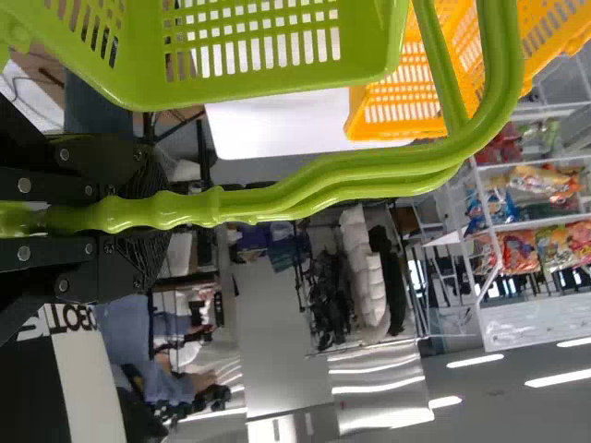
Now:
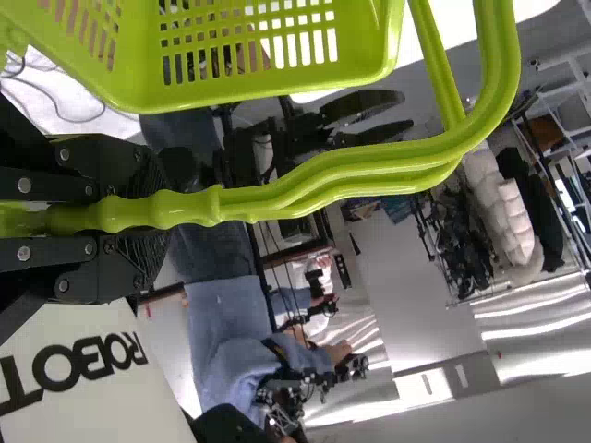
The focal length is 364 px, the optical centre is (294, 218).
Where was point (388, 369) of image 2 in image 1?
[243, 415]
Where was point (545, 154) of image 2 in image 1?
[404, 238]
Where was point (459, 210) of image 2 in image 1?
[332, 271]
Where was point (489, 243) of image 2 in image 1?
[351, 303]
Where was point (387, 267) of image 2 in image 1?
[261, 312]
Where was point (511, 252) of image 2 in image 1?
[366, 314]
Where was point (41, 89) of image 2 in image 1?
out of view
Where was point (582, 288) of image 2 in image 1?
[415, 356]
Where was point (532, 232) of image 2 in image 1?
[385, 300]
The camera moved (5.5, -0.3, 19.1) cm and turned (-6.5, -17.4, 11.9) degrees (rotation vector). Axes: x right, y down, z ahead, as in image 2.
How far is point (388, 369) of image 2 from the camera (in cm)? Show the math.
Same point in image 1: (243, 415)
Lens distortion: small
With the camera's turn undone = (243, 415) rotated by (6.5, 17.4, -11.9) degrees = (390, 362)
Disparity in y = 362 - 369 = -7 px, too small to triangulate
Depth by eye ≈ 361.5 cm
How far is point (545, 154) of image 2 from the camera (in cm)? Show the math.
Same point in image 1: (404, 238)
Lens distortion: small
With the camera's turn undone = (404, 238) rotated by (6.5, 17.4, -11.9) degrees = (539, 157)
Disparity in x = 539 - 545 = -6 px, too small to triangulate
Depth by eye ≈ 325.9 cm
